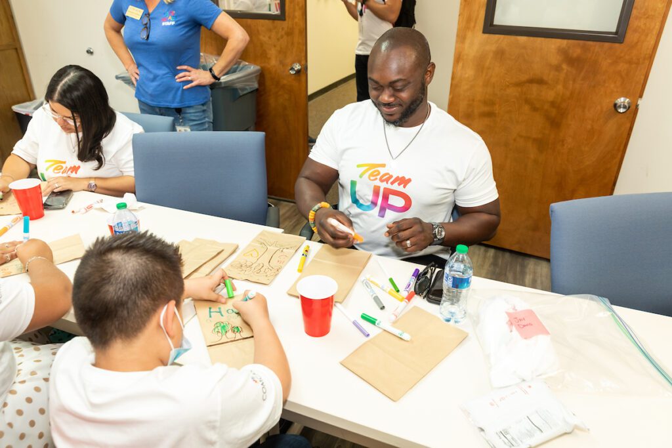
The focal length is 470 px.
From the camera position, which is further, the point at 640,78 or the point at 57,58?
the point at 57,58

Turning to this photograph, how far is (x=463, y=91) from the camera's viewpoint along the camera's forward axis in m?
2.68

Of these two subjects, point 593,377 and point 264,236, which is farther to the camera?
point 264,236

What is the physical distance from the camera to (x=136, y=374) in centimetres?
84

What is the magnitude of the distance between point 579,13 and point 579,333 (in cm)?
192

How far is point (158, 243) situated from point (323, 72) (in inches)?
190

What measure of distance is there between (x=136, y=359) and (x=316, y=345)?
16.7 inches

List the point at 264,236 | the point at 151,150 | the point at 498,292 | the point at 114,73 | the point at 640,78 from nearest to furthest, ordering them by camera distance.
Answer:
the point at 498,292 → the point at 264,236 → the point at 151,150 → the point at 640,78 → the point at 114,73

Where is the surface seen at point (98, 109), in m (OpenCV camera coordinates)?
(-0.99, -0.48, 1.94)

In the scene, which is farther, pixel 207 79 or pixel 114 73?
pixel 114 73

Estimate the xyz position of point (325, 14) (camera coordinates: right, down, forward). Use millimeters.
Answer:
(-112, -2304, 5129)

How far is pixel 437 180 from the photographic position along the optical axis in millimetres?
1641

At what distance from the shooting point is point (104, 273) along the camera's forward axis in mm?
873

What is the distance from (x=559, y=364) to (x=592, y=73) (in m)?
1.87

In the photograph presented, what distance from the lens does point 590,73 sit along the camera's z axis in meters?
2.37

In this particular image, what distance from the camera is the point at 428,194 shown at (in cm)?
165

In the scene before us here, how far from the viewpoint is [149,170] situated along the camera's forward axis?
1.92m

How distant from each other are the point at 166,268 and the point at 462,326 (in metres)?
0.75

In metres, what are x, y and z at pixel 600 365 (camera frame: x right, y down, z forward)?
(0.61, 0.33, 1.08)

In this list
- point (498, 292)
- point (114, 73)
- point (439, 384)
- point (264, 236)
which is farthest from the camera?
point (114, 73)

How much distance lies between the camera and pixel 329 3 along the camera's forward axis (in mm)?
5125

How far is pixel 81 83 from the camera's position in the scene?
1.87 meters

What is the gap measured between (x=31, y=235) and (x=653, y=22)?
278 cm
